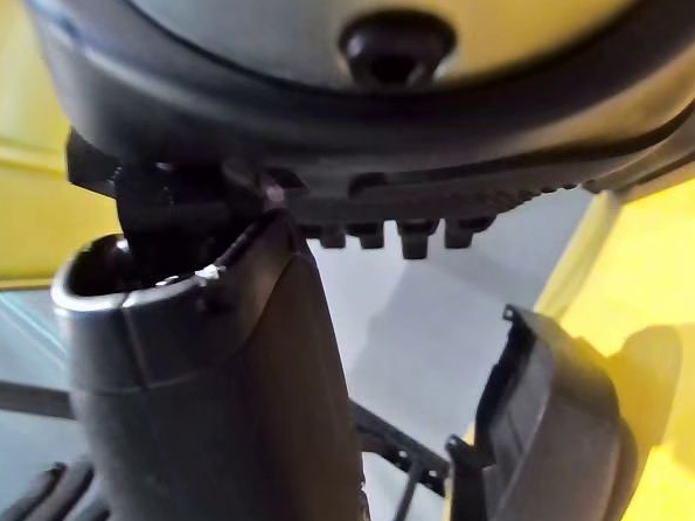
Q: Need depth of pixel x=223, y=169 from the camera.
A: Estimated at 6.9 centimeters.
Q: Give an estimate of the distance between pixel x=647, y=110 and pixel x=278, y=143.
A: Straight line: 6.9 centimeters.
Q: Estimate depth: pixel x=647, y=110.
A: 6.5 centimeters or so.
